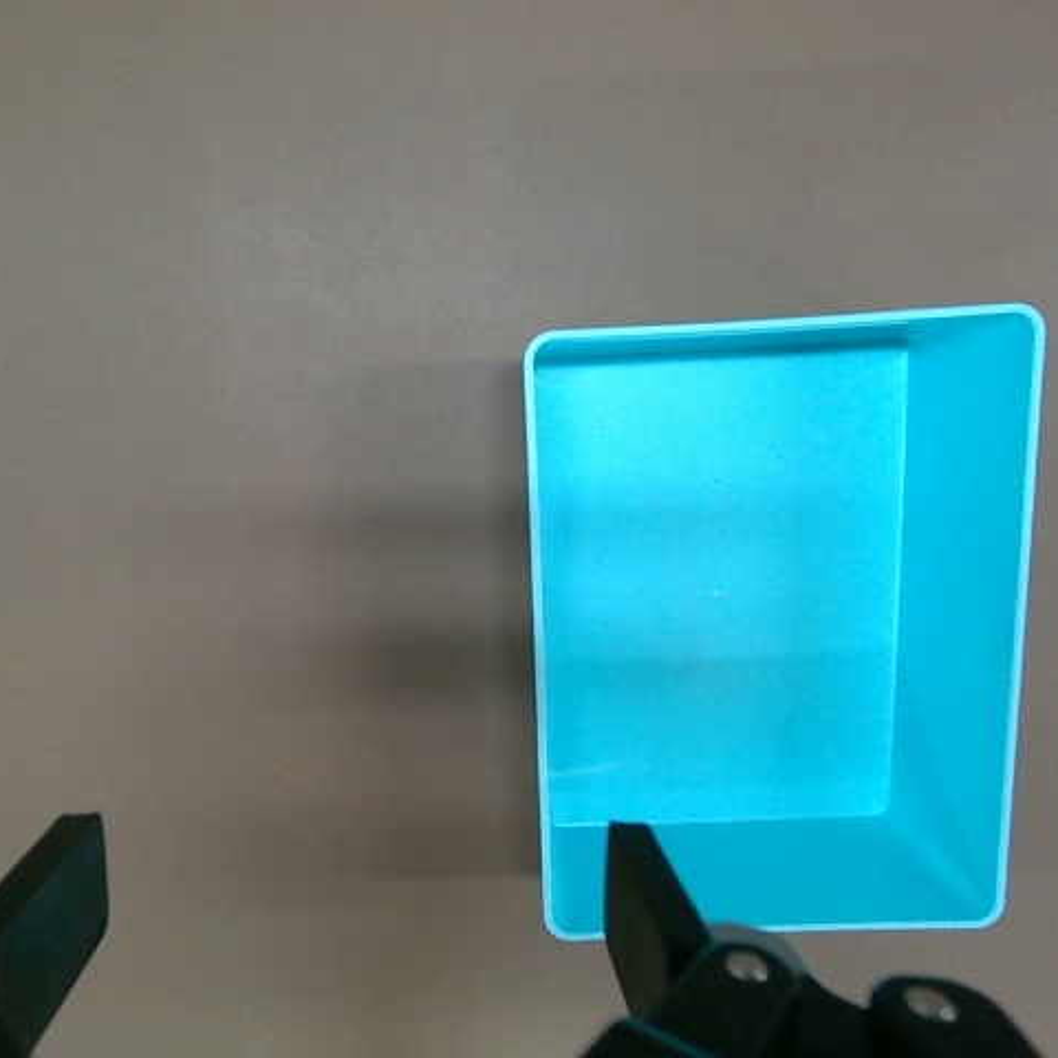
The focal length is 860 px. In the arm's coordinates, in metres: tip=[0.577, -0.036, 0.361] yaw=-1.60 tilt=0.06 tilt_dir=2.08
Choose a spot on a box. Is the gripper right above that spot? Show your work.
Box: at (1017, 618)
Where the gripper would land: (426, 543)
Gap right in the image ≈ 0.297 m
Gap up in the image ≈ -0.022 m
Image right, in the arm's axes = (cos(yaw), sin(yaw)) = (cos(-1.60), sin(-1.60)) = (-0.029, -1.000)
Image up, in the arm's axes = (-sin(yaw), cos(yaw)) = (1.000, -0.029)
Move = gap right · image right + gap up · image up = 0.297 · (-0.029, -1.000) + (-0.022) · (1.000, -0.029) = (-0.031, -0.296) m
Goal = tip + move = (0.577, -0.036) + (-0.031, -0.296) = (0.546, -0.332) m
Distance to move = √((-0.031)² + (-0.296)²) = 0.298 m
Lined up (within 0.02 m)? 0.298 ≥ 0.02, so no
